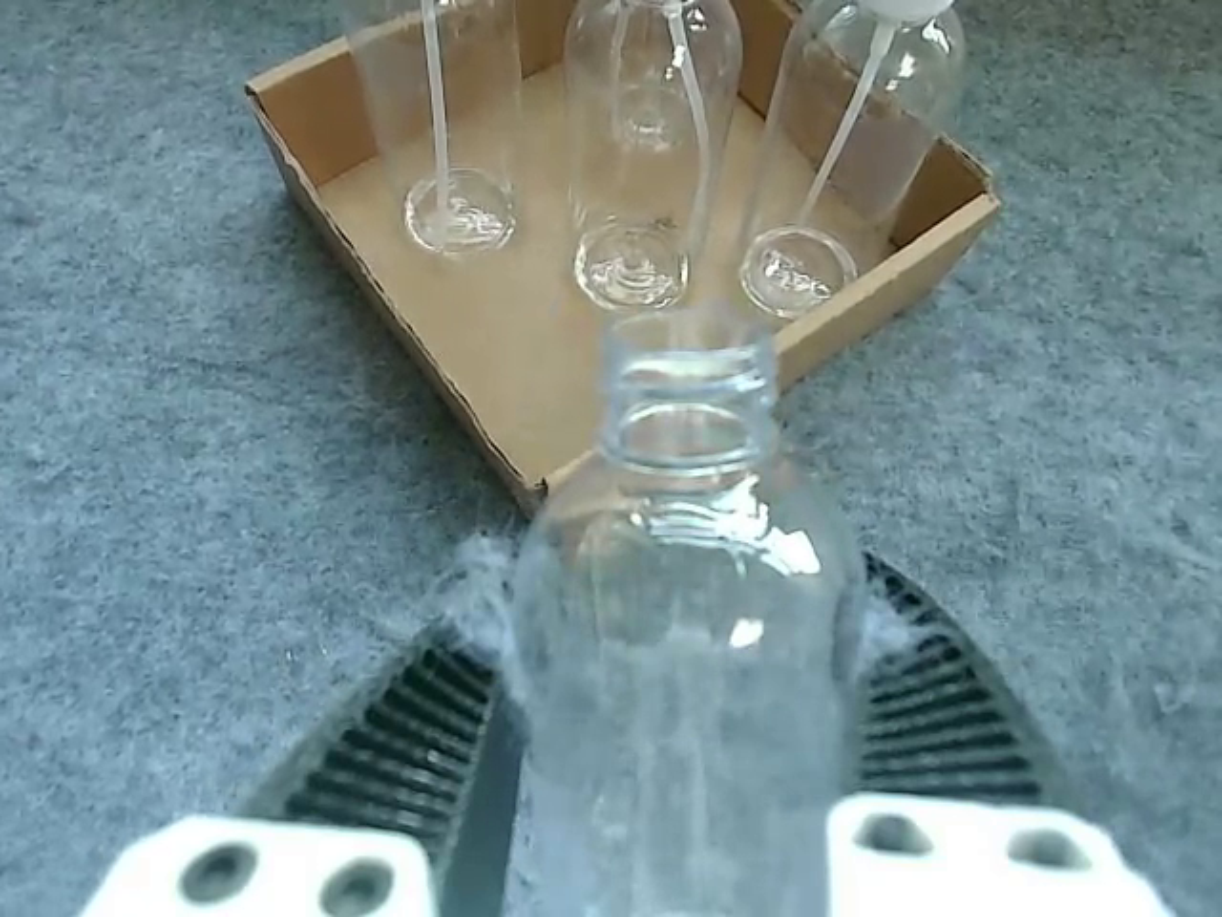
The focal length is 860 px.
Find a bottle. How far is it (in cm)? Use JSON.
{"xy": [871, 67], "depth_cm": 18.3}
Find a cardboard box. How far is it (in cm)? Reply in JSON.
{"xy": [499, 325], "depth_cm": 26.2}
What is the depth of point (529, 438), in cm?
24.7
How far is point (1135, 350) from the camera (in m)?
0.269
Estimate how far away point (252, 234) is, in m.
0.274
